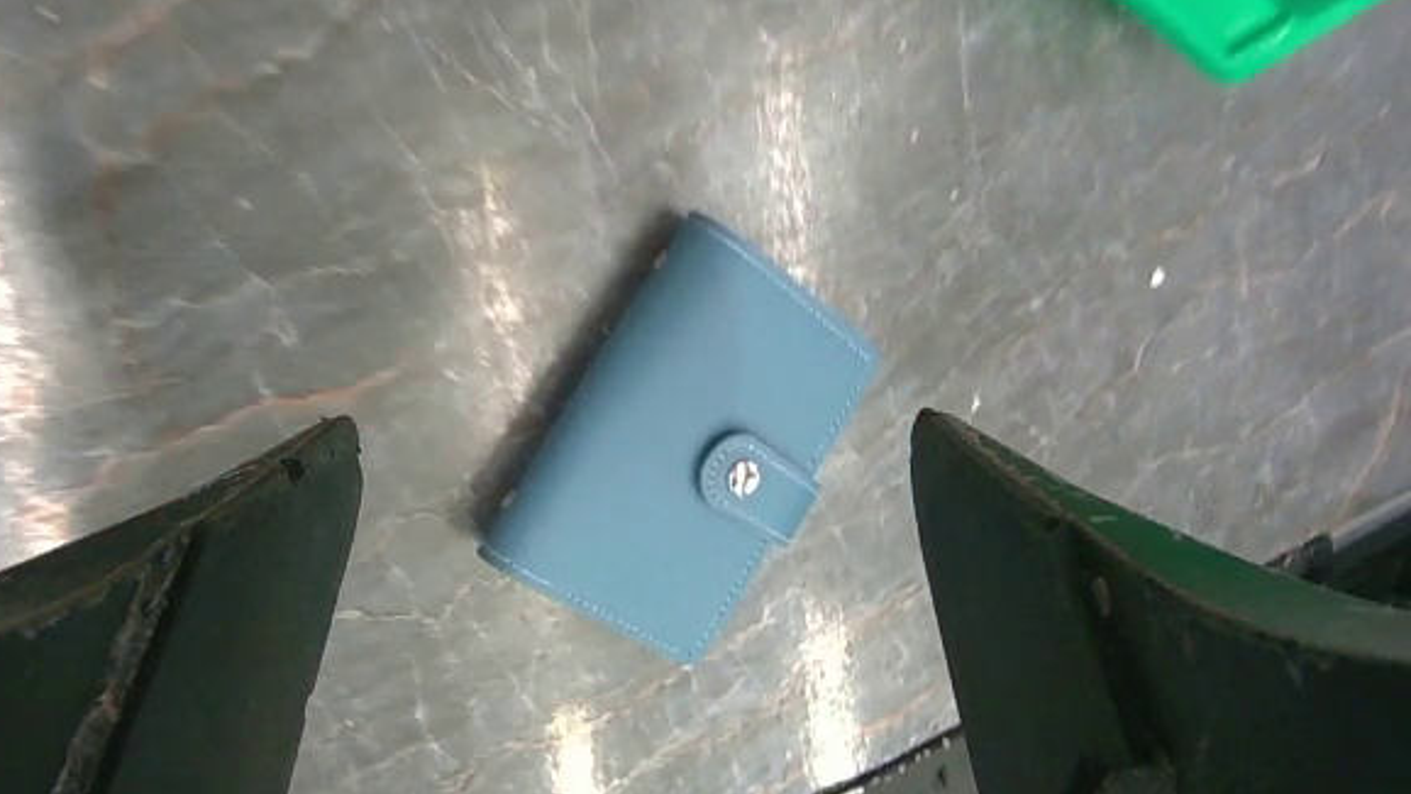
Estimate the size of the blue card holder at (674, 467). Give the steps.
Actual size ≈ 10.3 cm
Opposite edges: (589, 613), (795, 284)
Size in the image = √((795 - 589)² + (613 - 284)²) = 388 px
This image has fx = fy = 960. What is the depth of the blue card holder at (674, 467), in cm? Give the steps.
Depth = focal length · actual size / size in the image = 960 · 10.3 / 388 = 25.5 cm
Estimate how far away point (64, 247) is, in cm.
19.7
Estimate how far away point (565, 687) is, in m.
0.272
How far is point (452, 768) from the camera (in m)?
0.260
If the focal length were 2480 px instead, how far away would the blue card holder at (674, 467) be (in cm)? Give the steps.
Depth = focal length · actual size / size in the image = 2480 · 10.3 / 388 = 65.8 cm
